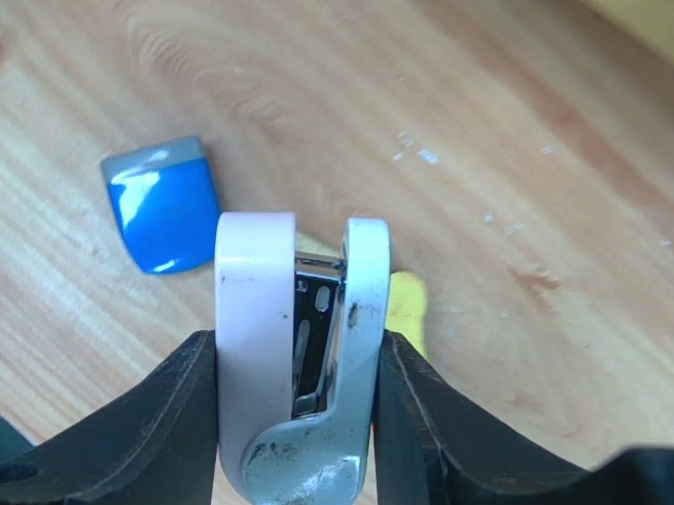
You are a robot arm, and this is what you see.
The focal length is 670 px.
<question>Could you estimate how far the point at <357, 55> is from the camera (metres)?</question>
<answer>0.299</answer>
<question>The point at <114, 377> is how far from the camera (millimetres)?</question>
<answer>283</answer>
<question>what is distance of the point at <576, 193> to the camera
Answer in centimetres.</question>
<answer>30.7</answer>
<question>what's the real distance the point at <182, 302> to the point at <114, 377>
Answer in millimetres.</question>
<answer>44</answer>
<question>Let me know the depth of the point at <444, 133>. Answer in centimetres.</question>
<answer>30.2</answer>
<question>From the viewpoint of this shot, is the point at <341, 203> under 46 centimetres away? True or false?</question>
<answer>True</answer>
